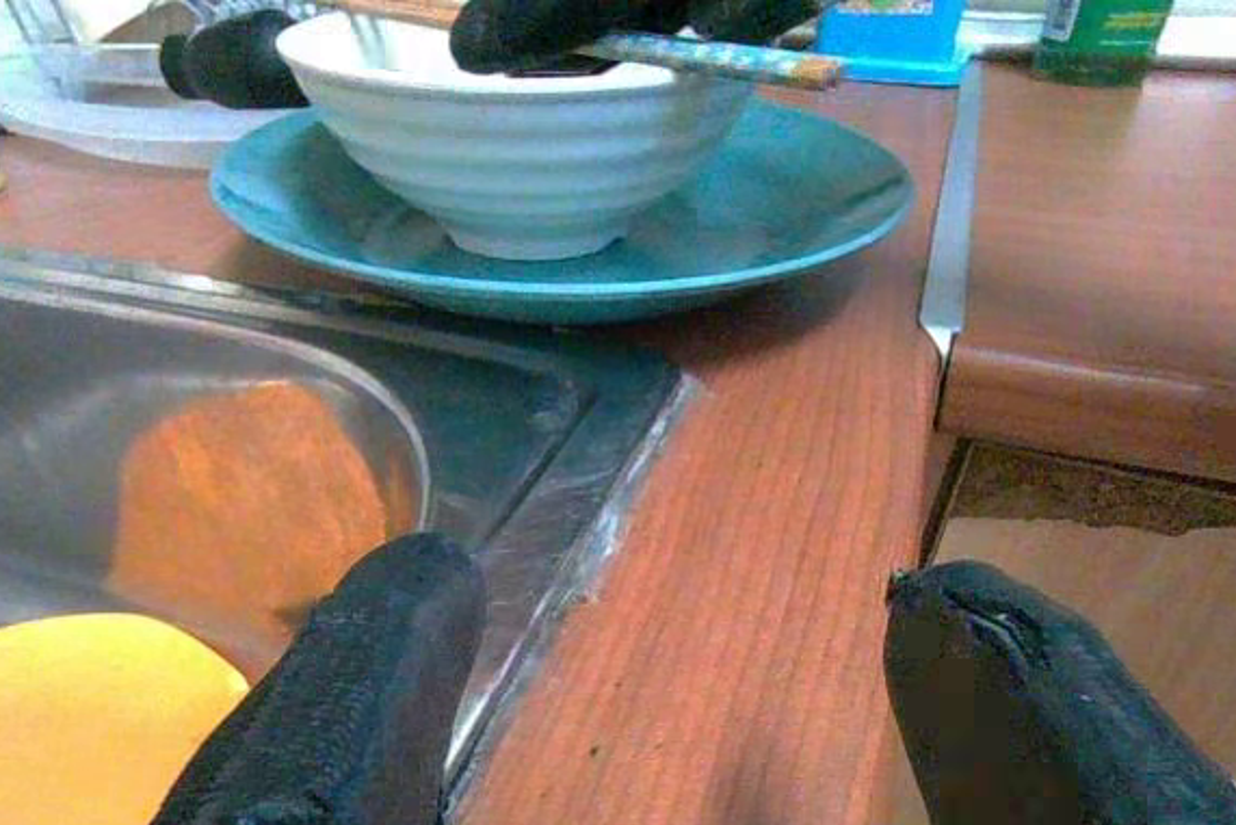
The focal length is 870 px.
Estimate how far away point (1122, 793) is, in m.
0.062
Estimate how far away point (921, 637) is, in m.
0.094
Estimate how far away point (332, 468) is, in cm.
28.1
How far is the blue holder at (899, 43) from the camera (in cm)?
59.3
